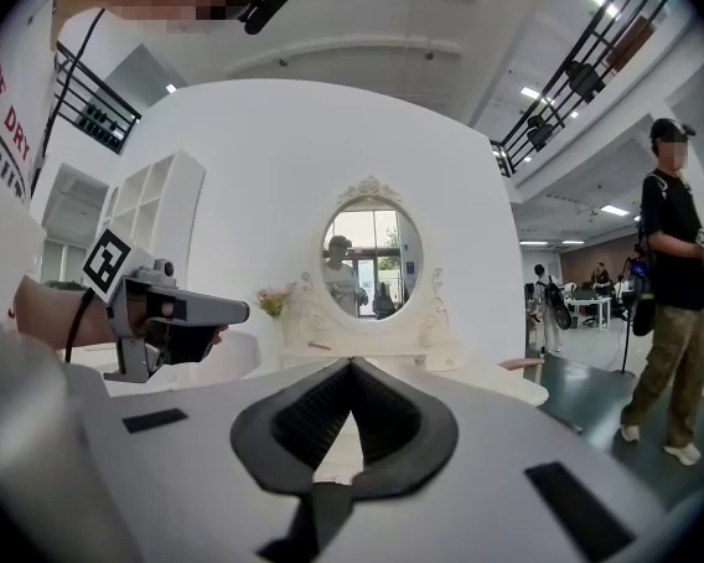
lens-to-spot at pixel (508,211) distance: 84 centimeters.
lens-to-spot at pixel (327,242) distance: 89 centimeters.
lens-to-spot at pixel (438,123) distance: 89 centimeters.
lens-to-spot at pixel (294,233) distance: 88 centimeters.
